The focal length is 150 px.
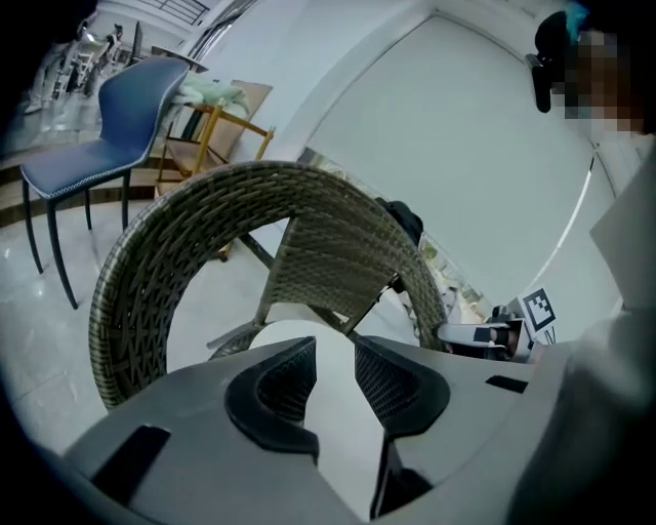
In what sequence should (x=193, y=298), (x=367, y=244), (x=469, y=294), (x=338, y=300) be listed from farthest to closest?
(x=469, y=294)
(x=193, y=298)
(x=338, y=300)
(x=367, y=244)

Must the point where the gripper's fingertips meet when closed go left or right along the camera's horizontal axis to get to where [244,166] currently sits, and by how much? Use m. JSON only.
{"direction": "left", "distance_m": 0.099}

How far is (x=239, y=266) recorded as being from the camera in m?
0.78

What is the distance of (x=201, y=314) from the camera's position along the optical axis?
488 millimetres

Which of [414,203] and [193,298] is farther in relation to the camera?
[414,203]

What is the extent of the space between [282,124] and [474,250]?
1288 millimetres

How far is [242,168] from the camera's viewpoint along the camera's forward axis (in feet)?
0.44

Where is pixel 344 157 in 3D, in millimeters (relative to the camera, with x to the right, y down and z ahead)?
(76, -617, 808)

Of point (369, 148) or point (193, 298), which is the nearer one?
point (193, 298)

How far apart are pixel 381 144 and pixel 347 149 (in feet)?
0.64

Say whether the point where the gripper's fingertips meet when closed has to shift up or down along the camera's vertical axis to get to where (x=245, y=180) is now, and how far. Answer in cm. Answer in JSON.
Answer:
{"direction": "up", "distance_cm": 14.0}

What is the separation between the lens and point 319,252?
279 mm

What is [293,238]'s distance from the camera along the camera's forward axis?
24.3 centimetres

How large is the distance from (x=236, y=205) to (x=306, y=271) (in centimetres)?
16.7

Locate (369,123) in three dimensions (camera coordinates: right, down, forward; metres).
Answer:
(0.217, -0.804, 0.708)

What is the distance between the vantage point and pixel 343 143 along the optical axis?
2.579 feet

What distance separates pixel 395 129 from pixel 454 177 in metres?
0.42

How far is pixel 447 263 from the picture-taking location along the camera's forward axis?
76.8 centimetres

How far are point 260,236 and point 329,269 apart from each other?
749 millimetres

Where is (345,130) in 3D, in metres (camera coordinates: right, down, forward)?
(0.083, -0.787, 0.761)

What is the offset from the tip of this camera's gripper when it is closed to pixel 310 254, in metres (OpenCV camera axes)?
(-0.046, -0.067, 0.161)

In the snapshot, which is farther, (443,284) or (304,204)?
(443,284)

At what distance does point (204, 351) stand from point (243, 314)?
22.4 cm

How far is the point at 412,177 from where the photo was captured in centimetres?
72.0

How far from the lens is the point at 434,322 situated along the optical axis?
328 millimetres

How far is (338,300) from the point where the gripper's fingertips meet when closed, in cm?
24.6

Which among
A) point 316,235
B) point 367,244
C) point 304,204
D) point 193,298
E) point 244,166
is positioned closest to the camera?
point 244,166
